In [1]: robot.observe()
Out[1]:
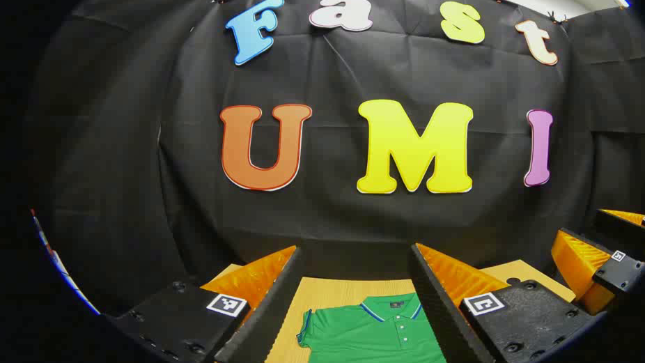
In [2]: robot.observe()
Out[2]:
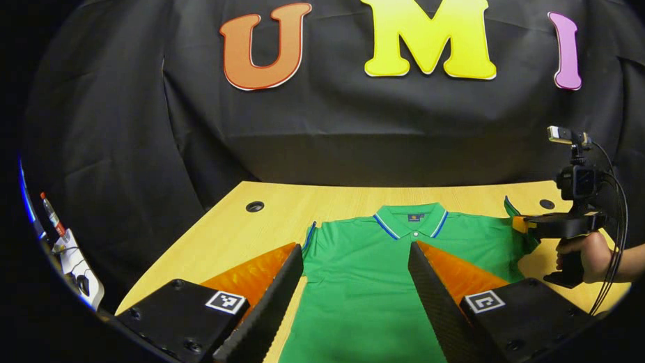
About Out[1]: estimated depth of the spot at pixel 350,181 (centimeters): 60.0
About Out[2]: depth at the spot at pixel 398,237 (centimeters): 41.9
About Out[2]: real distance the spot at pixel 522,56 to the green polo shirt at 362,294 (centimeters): 71.9
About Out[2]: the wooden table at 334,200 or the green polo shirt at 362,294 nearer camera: green polo shirt
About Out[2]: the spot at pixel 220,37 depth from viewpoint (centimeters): 50.8
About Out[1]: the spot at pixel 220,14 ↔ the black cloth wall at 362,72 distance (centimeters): 71.8
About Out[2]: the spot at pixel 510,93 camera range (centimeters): 36.6
